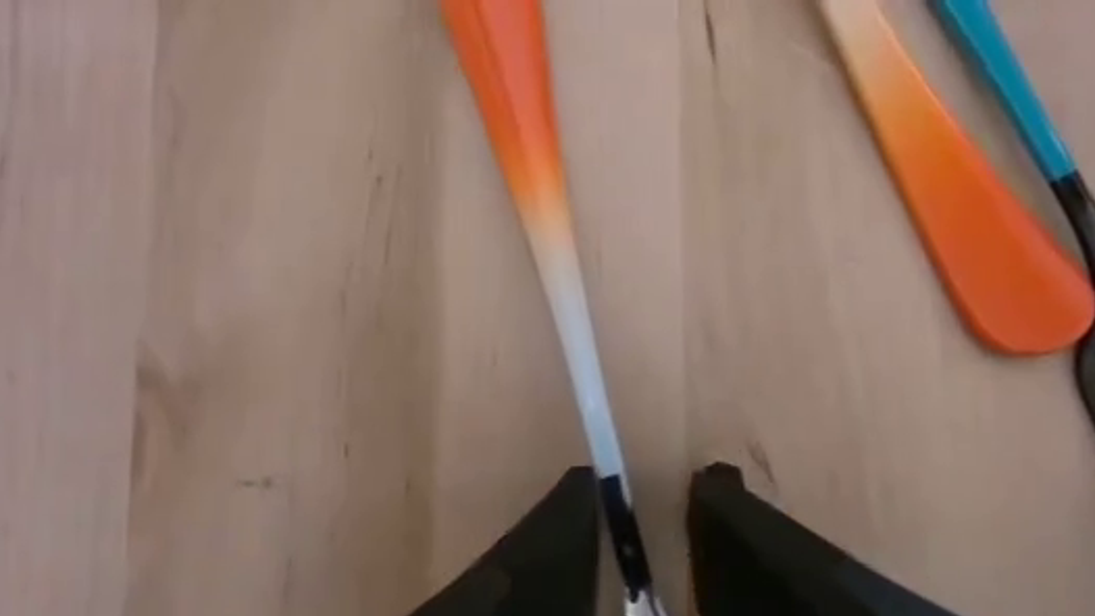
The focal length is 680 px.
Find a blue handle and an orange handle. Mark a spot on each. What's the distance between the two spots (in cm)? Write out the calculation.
Blue handle: pixel (996, 63), depth ≈ 11.2 cm
Orange handle: pixel (1023, 298), depth ≈ 10.9 cm
Difference across the image ≈ 4.0 cm
Depth difference = 11.2 − 10.9 = 0.3 cm
Total distance = √(difference across the image² + depth difference²) = √(4.0² + 0.3²) = 4.0 cm
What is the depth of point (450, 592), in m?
0.066
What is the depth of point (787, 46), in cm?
11.4
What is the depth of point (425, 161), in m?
0.111
